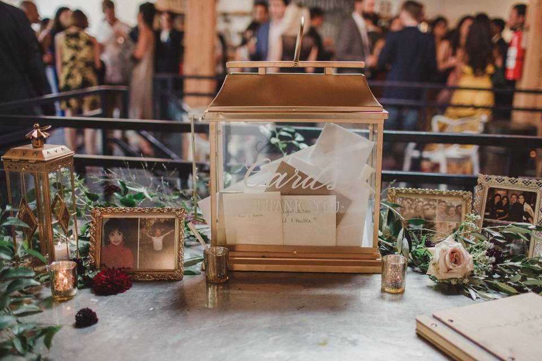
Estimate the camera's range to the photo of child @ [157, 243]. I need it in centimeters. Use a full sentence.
The z-distance from the camera to the photo of child @ [157, 243] is 142.0 cm.
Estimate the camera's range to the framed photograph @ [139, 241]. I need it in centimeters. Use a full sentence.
The z-distance from the camera to the framed photograph @ [139, 241] is 142.0 cm.
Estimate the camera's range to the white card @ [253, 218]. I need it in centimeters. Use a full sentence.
The z-distance from the camera to the white card @ [253, 218] is 144.0 cm.
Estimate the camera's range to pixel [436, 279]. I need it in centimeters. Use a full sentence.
The z-distance from the camera to pixel [436, 279] is 141.7 cm.
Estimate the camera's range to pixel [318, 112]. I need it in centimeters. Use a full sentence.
The z-distance from the camera to pixel [318, 112] is 137.5 cm.
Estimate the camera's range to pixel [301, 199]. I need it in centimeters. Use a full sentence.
The z-distance from the camera to pixel [301, 199] is 143.0 cm.
